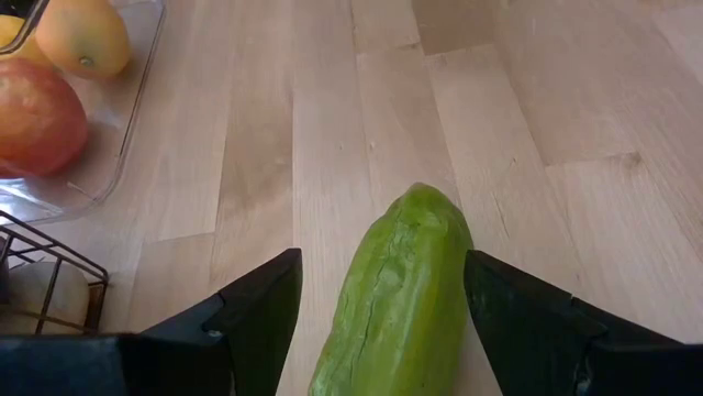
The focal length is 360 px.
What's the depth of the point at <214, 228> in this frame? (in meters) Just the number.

0.210

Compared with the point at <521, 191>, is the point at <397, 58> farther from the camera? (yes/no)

Yes

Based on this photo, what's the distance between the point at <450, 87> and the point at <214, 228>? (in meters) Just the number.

0.170

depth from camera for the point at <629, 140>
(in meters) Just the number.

0.189

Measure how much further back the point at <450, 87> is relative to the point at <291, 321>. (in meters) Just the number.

0.137

